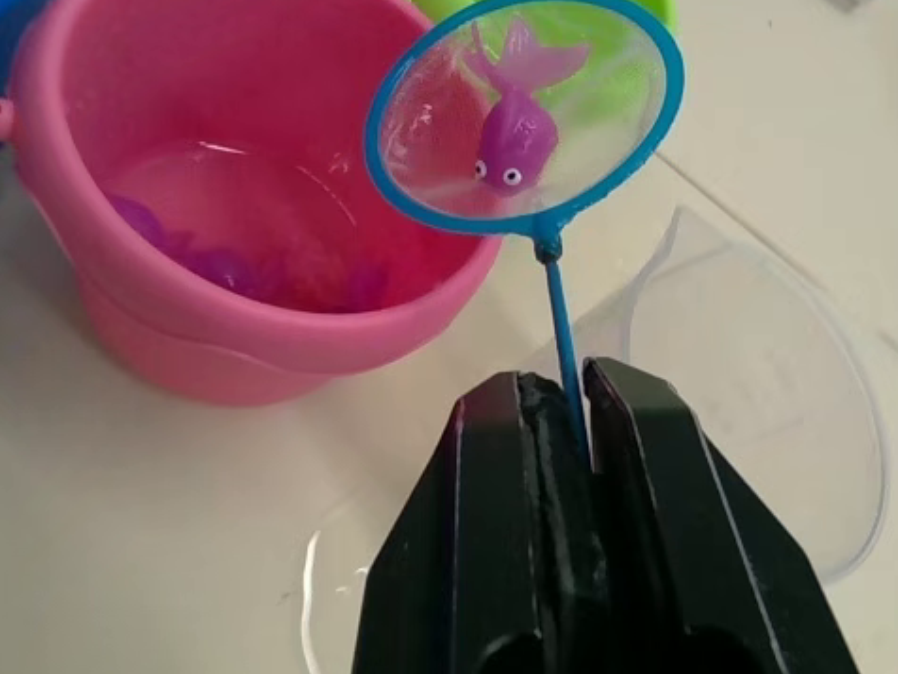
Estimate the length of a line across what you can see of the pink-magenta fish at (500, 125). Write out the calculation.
Real size ≈ 3.8 cm
Endpoints: (481, 180), (533, 32)
Size in the image = √((533 - 481)² + (180 - 32)²) = 157 px
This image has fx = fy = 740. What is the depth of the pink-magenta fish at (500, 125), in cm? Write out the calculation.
Depth = focal length × real size / size in the image = 740 × 3.8 / 157 = 17.9 cm
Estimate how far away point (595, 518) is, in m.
0.070
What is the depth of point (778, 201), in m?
0.415
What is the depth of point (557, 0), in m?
0.178
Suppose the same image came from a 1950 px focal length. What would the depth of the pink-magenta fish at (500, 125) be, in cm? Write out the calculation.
Depth = focal length × real size / size in the image = 1950 × 3.8 / 157 = 47.2 cm
